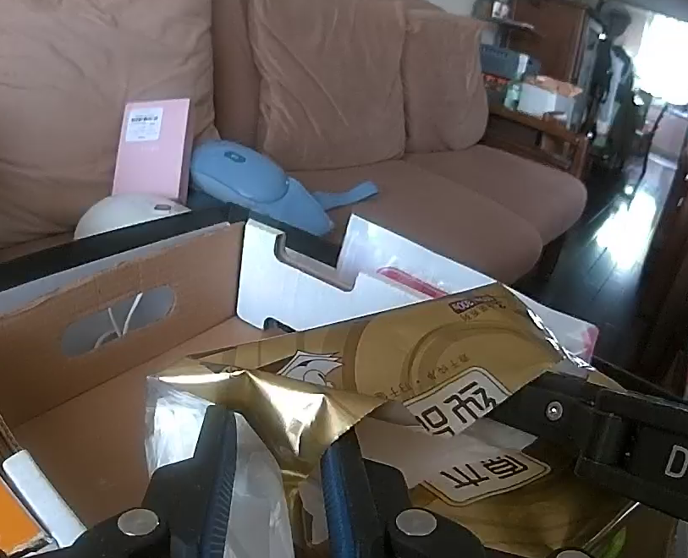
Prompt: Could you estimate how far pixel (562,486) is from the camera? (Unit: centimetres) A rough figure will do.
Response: Around 12 centimetres

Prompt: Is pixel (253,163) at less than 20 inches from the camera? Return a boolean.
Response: False

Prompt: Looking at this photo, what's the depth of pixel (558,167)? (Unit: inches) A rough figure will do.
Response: Around 70 inches

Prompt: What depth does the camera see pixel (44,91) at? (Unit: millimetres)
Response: Around 678 millimetres

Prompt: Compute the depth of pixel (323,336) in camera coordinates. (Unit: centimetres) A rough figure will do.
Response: Around 14 centimetres

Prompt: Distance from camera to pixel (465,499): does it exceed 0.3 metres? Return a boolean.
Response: False

